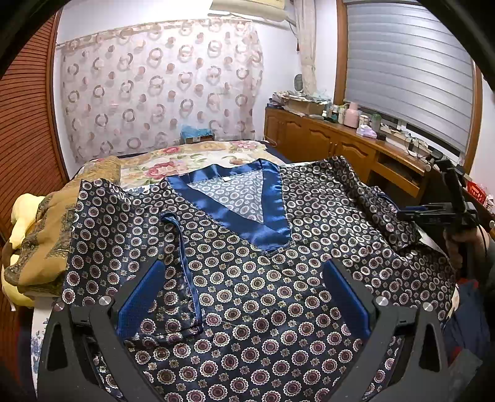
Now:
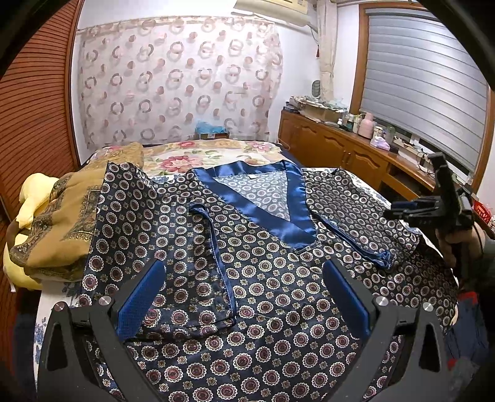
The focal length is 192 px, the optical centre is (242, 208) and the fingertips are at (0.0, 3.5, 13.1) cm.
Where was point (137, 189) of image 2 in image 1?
[110, 204]
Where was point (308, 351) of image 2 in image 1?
[278, 358]
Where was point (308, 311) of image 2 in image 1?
[279, 317]
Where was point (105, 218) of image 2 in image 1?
[79, 235]
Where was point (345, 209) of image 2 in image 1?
[324, 204]
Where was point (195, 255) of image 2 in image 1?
[165, 264]
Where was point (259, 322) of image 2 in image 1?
[225, 330]
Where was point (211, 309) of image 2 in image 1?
[176, 317]
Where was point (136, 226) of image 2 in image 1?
[110, 240]
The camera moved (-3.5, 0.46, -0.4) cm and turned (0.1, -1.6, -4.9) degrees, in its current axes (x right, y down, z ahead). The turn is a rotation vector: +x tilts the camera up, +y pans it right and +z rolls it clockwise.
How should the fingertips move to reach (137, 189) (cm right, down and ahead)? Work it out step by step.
Match in image 1: (110, 204)
Lens distortion: too large to triangulate
Depth by eye ≈ 23.0 cm
Right of the camera ≈ -14.2 cm
Down from the camera ≈ -2.6 cm
Offset = (right, down, depth) − fingertips = (-14.2, -2.6, 23.0) − (0.0, 3.5, 13.1) = (-14.2, -6.1, 9.9) cm
Would closing now pinch that exact spot? no
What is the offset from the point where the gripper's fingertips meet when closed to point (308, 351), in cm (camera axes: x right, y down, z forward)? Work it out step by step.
Match in image 1: (278, 358)
Lens distortion: too large to triangulate
Depth by eye ≈ 12.5 cm
Right of the camera ≈ 5.8 cm
Down from the camera ≈ 12.5 cm
Offset = (right, down, depth) − fingertips = (5.8, 12.5, 12.5) − (0.0, 3.5, 13.1) = (5.8, 9.0, -0.6) cm
Would closing now pinch that exact spot? no
